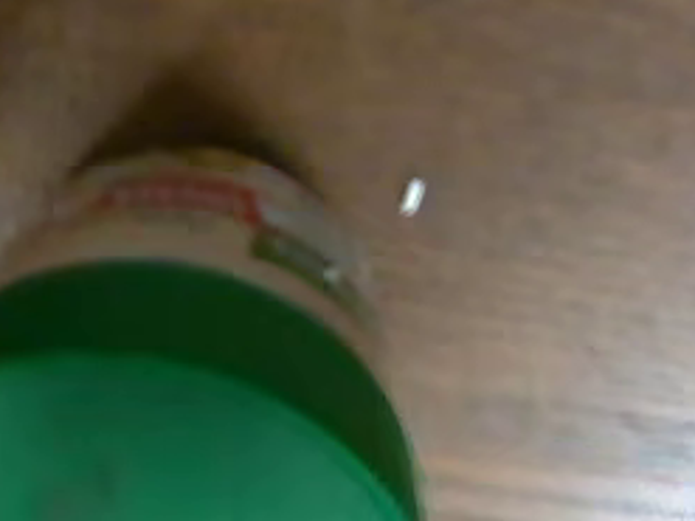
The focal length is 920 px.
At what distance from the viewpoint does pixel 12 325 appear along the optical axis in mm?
81

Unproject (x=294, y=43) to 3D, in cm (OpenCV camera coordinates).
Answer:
(-0.9, -3.5, 15.0)

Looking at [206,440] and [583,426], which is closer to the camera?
[206,440]

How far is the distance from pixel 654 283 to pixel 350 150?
5.9 cm

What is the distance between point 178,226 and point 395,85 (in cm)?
6.0

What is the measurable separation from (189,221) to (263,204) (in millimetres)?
20

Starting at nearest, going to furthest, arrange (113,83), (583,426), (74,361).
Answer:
(74,361) < (113,83) < (583,426)

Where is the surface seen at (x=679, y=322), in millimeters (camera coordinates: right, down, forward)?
(59, 11, 170)

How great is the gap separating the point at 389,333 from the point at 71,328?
0.093m

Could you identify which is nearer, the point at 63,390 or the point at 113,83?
the point at 63,390

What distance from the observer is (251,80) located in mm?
152

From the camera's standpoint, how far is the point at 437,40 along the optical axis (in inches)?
5.96

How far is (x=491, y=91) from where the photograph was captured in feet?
0.507

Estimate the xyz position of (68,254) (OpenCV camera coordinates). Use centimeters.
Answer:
(-3.0, -0.1, 9.6)

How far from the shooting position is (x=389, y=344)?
169 mm

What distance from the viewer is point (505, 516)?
7.19 inches

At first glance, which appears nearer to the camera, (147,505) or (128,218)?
(147,505)

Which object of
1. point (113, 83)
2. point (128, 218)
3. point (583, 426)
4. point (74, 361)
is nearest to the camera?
point (74, 361)

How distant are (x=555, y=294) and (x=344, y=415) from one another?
8.7cm

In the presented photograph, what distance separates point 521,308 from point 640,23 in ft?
0.165

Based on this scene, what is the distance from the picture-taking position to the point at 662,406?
6.93 inches

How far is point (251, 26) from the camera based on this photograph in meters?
0.149

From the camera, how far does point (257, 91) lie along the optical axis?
0.500ft
